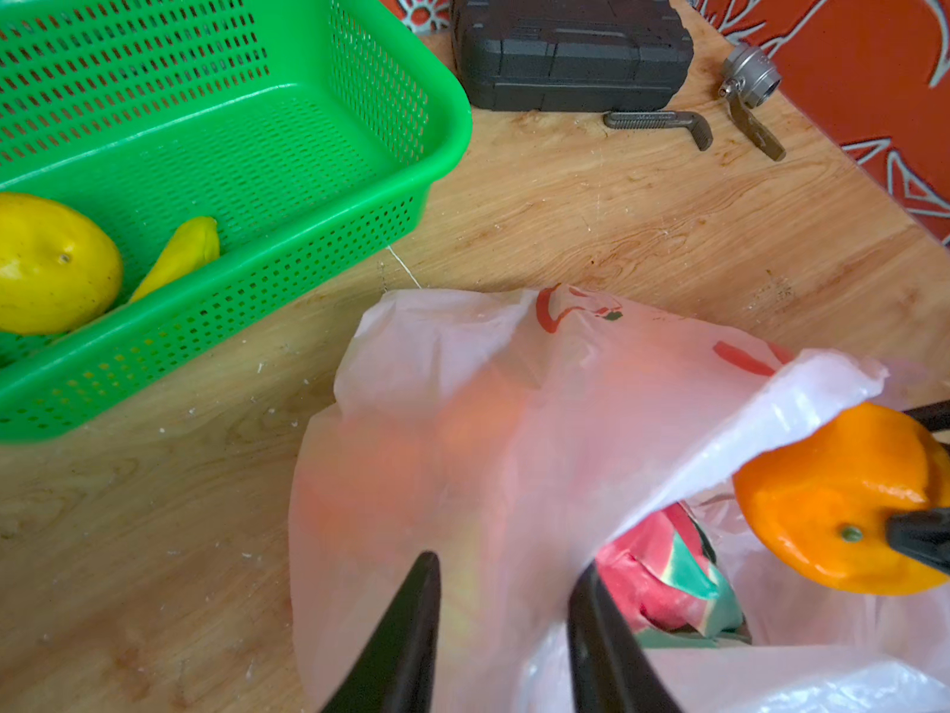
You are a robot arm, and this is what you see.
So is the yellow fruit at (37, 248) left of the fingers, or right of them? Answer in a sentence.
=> Relative to my fingers, the yellow fruit at (37, 248) is on my left.
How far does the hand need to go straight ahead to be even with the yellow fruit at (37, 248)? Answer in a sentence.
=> Measured along the approach axis, the fingertips are short of the yellow fruit at (37, 248) by 0.156 m.
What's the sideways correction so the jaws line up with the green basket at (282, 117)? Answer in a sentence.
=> The horizontal offset in the image from the tool tip to the green basket is 0.194 m left.
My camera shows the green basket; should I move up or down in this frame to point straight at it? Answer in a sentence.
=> Judging by the wrist camera, the tool tip reaches alignment with the green basket by moving up.
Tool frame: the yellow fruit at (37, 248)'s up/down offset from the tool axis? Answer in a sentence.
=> In gripper coordinates, the vertical delta from the gripper's pointing axis to the yellow fruit at (37, 248) is 0.033 m up.
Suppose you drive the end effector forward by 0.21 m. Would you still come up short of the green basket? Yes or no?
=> Yes
